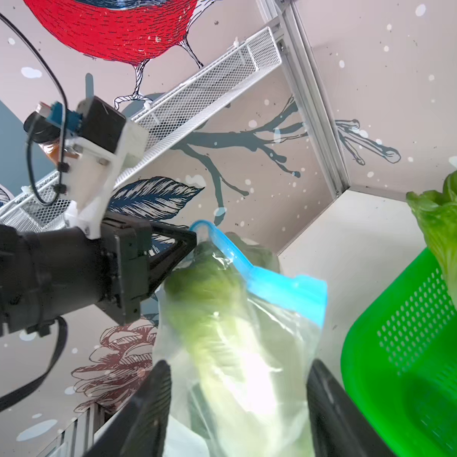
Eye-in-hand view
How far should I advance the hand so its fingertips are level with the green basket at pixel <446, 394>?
The green basket at pixel <446, 394> is 10.7 cm ahead.
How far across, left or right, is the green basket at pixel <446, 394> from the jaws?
Something like 22.1 cm right.
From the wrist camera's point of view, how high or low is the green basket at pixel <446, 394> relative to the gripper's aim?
Moving 18.2 cm down aligns it.
